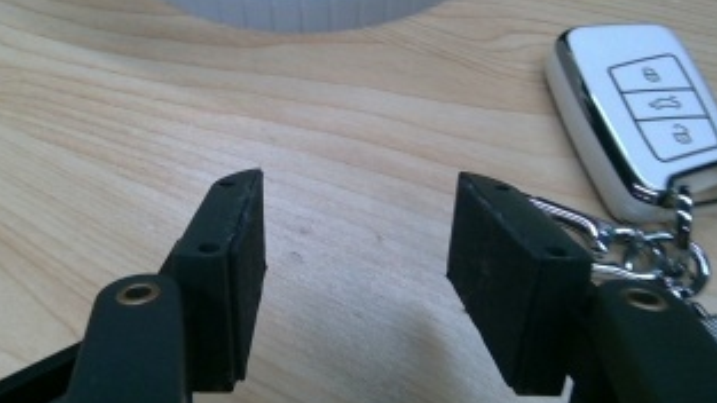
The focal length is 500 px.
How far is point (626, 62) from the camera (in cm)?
14.3
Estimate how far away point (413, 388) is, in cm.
11.2
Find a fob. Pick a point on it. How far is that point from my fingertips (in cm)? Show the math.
Where the fingertips would meet: pixel (357, 223), depth: about 11.2 cm
Fob: pixel (651, 133), depth: about 12.9 cm
Ahead = object depth - fingertip depth = 12.9 - 11.2 = 1.7 cm
Right of the fingertips: about 7.8 cm
Down from the fingertips: about -2.2 cm
Straight-line distance = sqrt(ahead^2 + right^2 + down^2) = sqrt(1.7^2 + 7.8^2 + (-2.2)^2) = 8.3 cm
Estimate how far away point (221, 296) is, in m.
0.07
